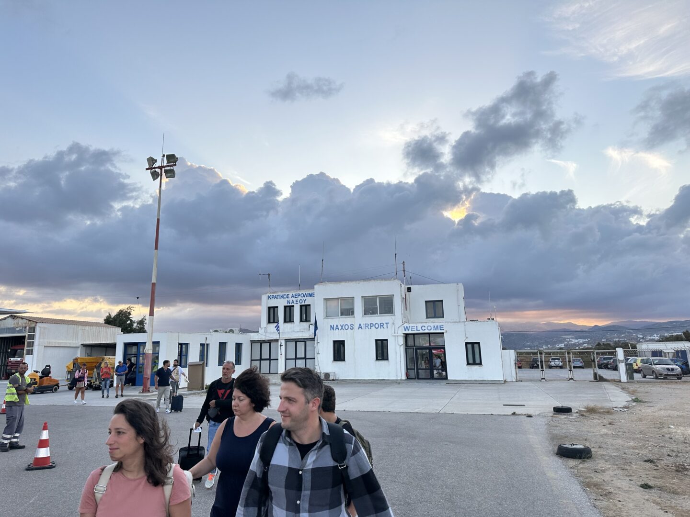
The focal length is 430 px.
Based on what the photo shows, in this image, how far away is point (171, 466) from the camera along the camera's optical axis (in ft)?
8.59

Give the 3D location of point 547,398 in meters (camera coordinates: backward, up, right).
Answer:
(-18.70, -6.01, 8.73)

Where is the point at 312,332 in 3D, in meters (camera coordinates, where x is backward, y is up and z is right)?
(-34.75, -5.95, -2.62)

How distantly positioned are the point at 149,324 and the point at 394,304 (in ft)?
58.8

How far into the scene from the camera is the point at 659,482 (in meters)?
6.70

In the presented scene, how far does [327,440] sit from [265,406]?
165cm

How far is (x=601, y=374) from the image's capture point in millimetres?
35875

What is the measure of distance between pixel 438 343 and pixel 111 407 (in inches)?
867

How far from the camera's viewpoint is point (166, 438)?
8.73 ft

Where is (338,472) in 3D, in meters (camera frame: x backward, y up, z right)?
(-2.38, -1.17, -0.04)

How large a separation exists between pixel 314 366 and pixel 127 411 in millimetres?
33258

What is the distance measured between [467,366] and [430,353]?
2.94m

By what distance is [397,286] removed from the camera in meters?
33.2

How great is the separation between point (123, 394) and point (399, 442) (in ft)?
65.1

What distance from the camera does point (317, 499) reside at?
2320mm

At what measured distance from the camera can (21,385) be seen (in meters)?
8.86

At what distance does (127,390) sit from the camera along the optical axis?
2633cm

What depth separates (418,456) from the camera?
833cm

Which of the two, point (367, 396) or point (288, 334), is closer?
point (367, 396)

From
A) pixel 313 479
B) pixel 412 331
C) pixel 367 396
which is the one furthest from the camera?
pixel 412 331

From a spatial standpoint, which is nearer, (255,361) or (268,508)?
(268,508)

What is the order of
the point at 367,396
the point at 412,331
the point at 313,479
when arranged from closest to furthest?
1. the point at 313,479
2. the point at 367,396
3. the point at 412,331

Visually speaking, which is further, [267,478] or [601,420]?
[601,420]
